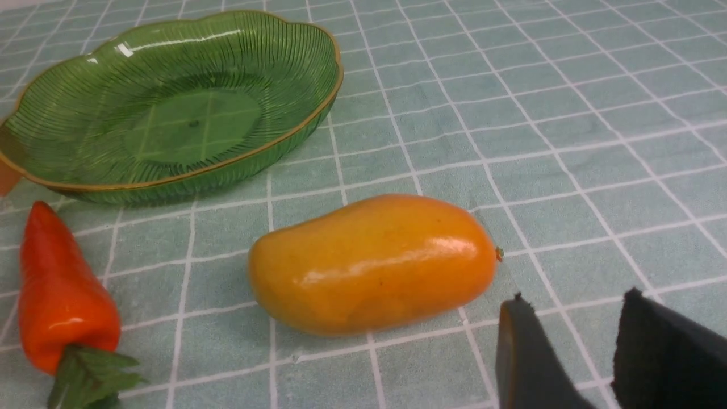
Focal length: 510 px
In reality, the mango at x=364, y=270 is 2.5 in wide.
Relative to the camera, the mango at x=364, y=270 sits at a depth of 8.9 in.
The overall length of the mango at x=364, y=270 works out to 4.4 in.
